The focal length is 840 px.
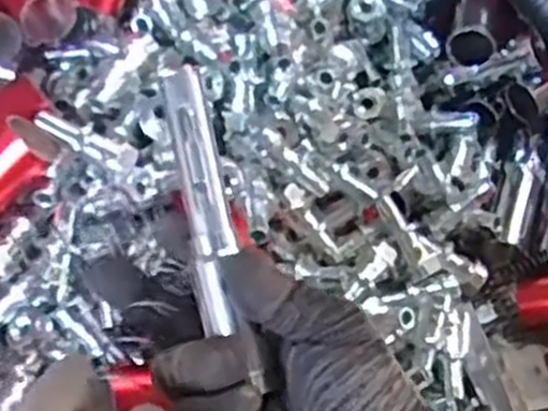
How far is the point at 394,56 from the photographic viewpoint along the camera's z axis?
53.3cm

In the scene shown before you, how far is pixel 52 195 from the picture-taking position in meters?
0.451

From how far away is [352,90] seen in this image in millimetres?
514

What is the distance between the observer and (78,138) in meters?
0.448

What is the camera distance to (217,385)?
32.5cm

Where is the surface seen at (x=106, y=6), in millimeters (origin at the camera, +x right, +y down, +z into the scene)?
(-92, -110, 503)

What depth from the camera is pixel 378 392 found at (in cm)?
32.5

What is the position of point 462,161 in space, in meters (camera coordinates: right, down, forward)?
(0.117, -0.027, 0.512)

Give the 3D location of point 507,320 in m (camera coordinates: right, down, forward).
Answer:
(0.145, 0.071, 0.501)

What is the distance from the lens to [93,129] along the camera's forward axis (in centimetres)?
46.6

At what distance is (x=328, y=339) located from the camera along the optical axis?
1.066ft

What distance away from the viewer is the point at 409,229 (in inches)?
18.28
